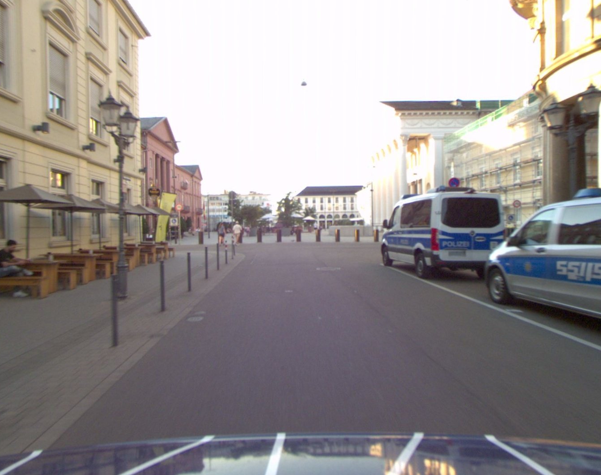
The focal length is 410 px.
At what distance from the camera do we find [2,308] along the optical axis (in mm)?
8221

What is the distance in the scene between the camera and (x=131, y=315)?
7952 mm

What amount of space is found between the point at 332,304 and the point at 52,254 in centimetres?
889

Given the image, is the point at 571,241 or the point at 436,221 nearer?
the point at 571,241

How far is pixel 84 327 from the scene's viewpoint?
6.97 metres

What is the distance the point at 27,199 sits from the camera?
28.6 ft

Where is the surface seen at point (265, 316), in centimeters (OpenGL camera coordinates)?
(-67, -144, -747)

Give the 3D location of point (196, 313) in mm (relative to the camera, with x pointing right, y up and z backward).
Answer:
(-2032, -1471, -7788)

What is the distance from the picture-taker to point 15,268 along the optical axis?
8.83 metres

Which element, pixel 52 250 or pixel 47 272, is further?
pixel 52 250

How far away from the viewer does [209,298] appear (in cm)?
938

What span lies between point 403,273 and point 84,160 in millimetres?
11540

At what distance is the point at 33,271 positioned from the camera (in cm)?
903

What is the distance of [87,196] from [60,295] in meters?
5.75

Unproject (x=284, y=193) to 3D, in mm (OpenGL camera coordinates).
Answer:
(-2076, 5455, -49663)

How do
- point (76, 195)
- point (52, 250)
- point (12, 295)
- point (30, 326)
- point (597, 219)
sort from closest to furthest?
point (597, 219), point (30, 326), point (12, 295), point (52, 250), point (76, 195)

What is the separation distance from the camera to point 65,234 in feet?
42.7

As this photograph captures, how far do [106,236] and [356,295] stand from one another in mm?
11405

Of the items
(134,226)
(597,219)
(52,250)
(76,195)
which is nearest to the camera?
(597,219)

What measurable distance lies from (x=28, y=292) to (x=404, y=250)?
989cm

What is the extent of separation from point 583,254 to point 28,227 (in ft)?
40.5

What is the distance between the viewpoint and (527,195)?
136 feet
